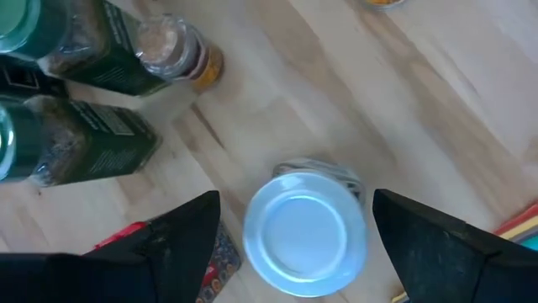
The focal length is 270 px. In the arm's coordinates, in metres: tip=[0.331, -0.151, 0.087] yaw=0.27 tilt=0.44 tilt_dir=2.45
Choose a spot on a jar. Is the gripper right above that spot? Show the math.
Jar: at (73, 141)
Going straight down, the gripper lands at: (295, 201)
Gap right in the picture ≈ -0.129 m
Gap up in the picture ≈ 0.026 m
Picture right, in the arm's axes = (cos(yaw), sin(yaw)) = (cos(0.27), sin(0.27)) = (0.964, 0.267)
Picture up, in the arm's axes = (-sin(yaw), cos(yaw)) = (-0.267, 0.964)
Move = gap right × picture right + gap up × picture up = -0.129 × (0.964, 0.267) + 0.026 × (-0.267, 0.964) = (-0.131, -0.009) m
Goal = tip + move = (0.331, -0.151) + (-0.131, -0.009) = (0.200, -0.160) m
Length of the move = √((-0.131)² + (-0.009)²) = 0.131 m
Lined up (within 0.02 m)? 0.131 ≥ 0.02, so no
